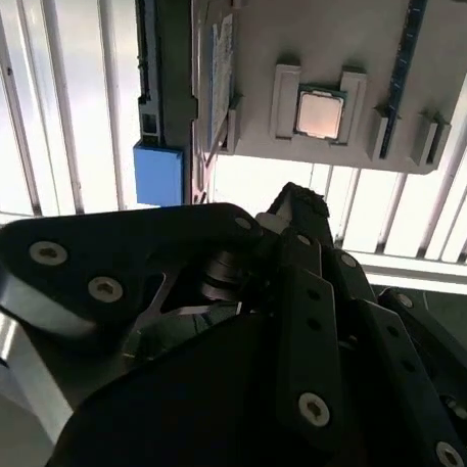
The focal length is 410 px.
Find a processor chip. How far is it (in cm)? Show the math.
Pixel: (320, 108)
Edge pixels: (316, 137), (322, 91)
Span in the image = sqrt((322 - 316)^2 + (137 - 91)^2) = 46 px
Physical span: about 3.4 cm
Depth = focal length * physical span / span in the image = 410 * 3.4 / 46 = 30.3 cm
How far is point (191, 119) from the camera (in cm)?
16.5
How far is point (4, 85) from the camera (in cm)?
31.1
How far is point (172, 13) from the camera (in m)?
0.144
